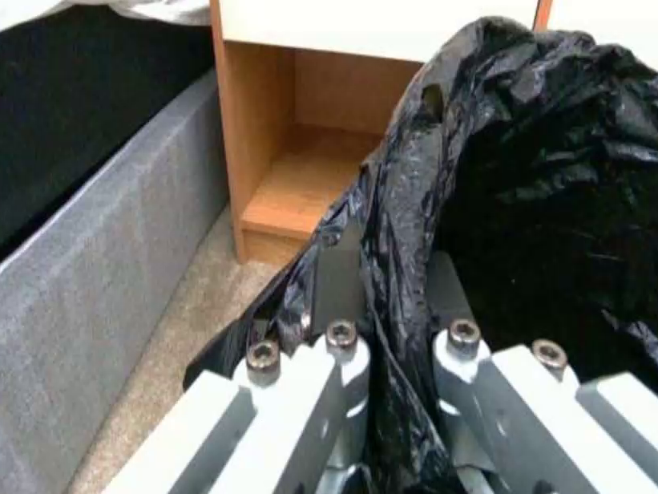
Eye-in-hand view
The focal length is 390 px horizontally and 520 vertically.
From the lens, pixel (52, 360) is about 37.7 centimeters away.
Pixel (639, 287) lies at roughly 17.9 centimeters from the camera.
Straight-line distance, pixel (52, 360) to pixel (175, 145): 26.9 centimeters.
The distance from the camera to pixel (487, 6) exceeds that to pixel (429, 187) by 29.3 centimeters.
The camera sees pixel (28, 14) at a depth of 28.9 centimeters.
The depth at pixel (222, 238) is 69.7 centimeters.
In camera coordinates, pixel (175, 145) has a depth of 56.2 centimeters.
